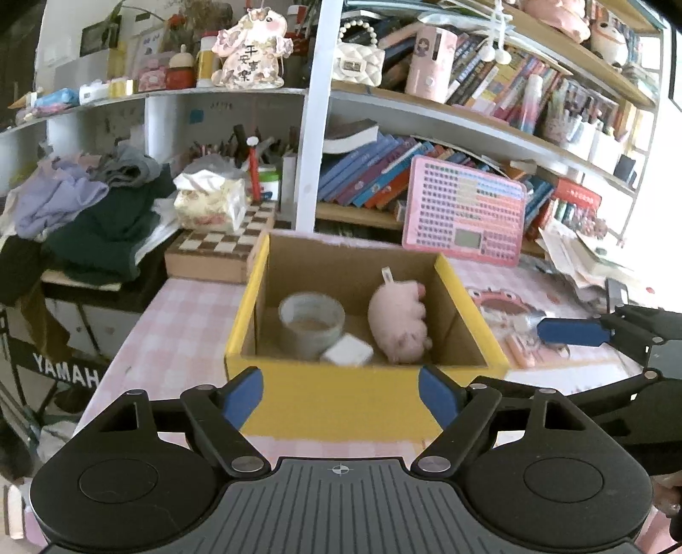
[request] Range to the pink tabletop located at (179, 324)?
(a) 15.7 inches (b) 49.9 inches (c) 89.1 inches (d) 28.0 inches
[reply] a
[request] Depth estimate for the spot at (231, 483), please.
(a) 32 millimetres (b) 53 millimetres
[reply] b
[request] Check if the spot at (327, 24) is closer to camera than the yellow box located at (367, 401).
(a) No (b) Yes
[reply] a
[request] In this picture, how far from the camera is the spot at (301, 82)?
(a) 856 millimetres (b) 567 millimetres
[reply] b
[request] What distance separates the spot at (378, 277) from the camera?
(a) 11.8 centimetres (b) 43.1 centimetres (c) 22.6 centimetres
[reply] b
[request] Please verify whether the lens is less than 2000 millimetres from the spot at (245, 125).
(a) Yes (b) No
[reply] a
